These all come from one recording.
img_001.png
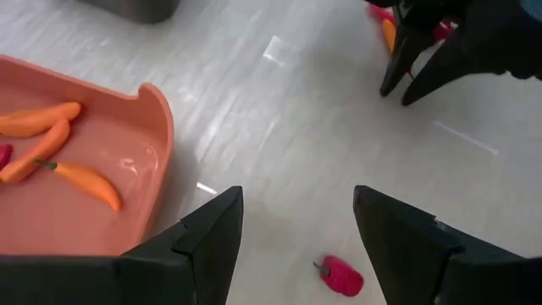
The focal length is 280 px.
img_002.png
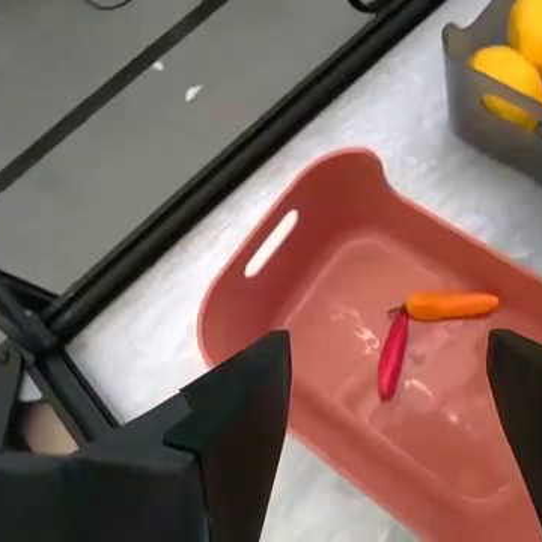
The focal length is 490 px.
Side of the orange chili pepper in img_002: right.
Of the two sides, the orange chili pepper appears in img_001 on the left.
